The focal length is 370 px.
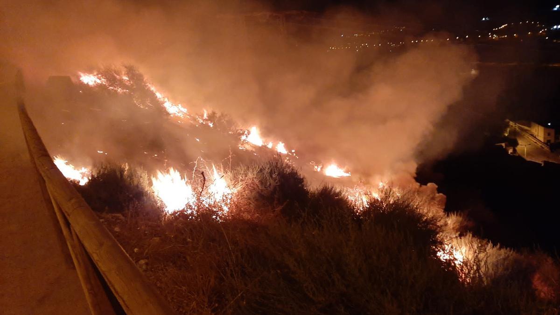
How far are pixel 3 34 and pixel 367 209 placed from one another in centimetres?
1203

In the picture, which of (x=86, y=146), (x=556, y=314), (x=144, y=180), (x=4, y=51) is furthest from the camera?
(x=4, y=51)

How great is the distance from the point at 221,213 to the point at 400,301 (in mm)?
2693

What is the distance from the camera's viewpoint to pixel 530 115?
1002 inches

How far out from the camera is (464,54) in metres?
16.8

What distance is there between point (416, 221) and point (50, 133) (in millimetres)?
6941

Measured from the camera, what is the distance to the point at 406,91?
14930mm

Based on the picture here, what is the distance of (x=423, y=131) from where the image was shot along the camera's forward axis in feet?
51.5

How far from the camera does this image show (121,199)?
479 centimetres

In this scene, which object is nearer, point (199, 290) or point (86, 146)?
point (199, 290)

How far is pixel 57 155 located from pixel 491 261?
698 centimetres

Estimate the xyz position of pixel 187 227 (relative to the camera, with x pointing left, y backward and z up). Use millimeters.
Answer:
(997, -4031, -748)

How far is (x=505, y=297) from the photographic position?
246 cm

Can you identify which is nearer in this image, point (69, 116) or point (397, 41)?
point (69, 116)

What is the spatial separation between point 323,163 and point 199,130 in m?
4.52

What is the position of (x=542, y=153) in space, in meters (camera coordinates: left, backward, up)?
(-13.93, -19.89, 0.20)

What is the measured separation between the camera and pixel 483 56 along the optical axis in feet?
91.0

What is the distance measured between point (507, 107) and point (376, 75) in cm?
1729

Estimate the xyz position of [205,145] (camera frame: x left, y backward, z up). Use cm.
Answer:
(188, -948, 30)

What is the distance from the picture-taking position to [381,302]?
86.7 inches

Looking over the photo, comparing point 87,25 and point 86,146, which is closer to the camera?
point 86,146

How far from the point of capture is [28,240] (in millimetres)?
3334

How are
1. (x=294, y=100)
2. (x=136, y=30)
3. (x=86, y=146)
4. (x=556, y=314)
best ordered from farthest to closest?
(x=294, y=100), (x=136, y=30), (x=86, y=146), (x=556, y=314)
